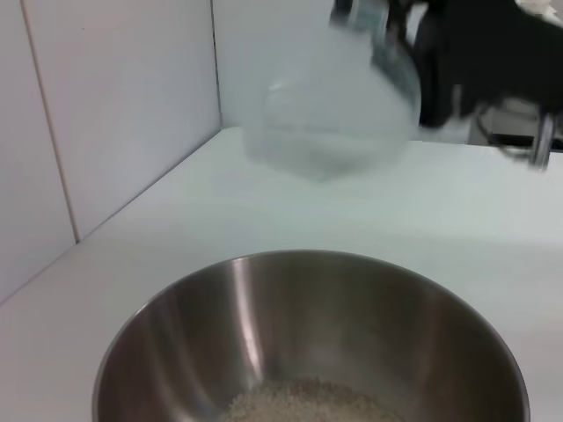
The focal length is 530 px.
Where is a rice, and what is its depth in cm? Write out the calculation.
Position in the image: (303, 407)
Edges: (233, 401), (376, 401)
Size in pixels = 376 - 233 = 143 px
Real size: about 9.9 cm
Distance = focal length * real size / size in pixels = 530 * 9.9 / 143 = 36.7 cm
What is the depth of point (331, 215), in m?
0.624
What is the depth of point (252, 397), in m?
0.381
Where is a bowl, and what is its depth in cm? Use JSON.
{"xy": [265, 317], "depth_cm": 40.1}
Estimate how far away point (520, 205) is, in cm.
63.3
